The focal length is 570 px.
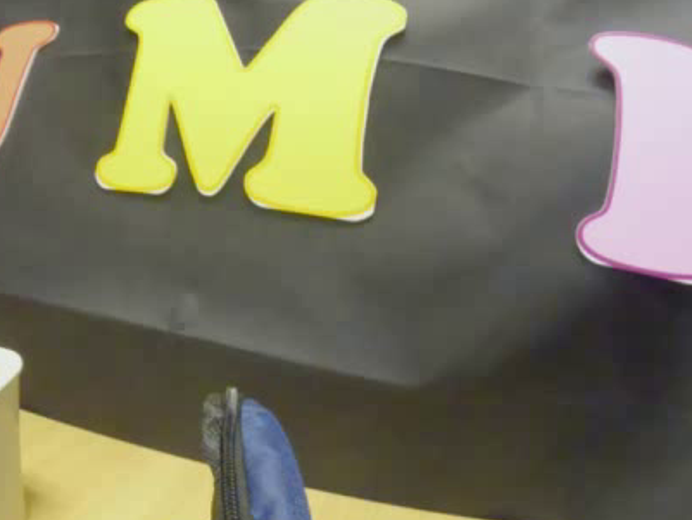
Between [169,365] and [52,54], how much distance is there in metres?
0.53

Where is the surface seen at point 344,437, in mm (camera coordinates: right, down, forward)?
(0, 222, 604)

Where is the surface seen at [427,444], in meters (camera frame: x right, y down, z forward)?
(0.093, 0.225, 0.591)

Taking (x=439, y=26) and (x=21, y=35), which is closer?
(x=439, y=26)

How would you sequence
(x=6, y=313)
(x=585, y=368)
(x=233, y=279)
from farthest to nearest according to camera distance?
(x=6, y=313)
(x=233, y=279)
(x=585, y=368)

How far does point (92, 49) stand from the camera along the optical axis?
0.67 meters

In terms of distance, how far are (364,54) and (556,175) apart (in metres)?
0.24

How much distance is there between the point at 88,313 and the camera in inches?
25.58

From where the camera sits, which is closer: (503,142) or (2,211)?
(503,142)

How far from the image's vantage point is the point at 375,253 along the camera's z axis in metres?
0.58

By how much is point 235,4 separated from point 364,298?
1.413 feet

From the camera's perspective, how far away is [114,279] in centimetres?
64.7

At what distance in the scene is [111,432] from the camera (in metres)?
0.68

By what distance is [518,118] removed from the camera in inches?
21.31

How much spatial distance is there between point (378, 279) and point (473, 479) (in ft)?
0.93

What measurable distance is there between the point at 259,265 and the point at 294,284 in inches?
1.78

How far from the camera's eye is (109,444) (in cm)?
65.4

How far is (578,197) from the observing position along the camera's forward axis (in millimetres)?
517

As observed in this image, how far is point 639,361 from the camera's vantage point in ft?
1.73

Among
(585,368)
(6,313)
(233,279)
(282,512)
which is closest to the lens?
(282,512)

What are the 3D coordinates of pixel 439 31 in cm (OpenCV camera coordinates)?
(10.2, -28.4, 56.7)

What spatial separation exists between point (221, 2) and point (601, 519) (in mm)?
844

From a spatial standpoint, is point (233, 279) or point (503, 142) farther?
point (233, 279)
